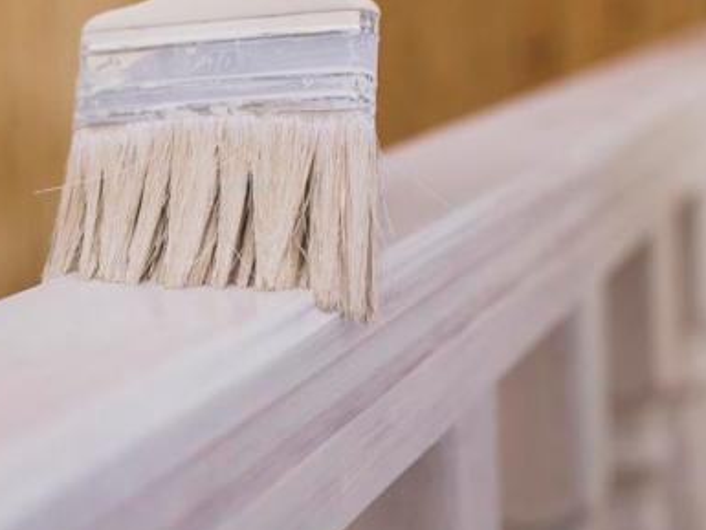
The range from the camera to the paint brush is 713 mm.
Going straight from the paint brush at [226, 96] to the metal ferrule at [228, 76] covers 7 mm.
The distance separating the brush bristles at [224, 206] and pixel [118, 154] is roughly 50 mm.
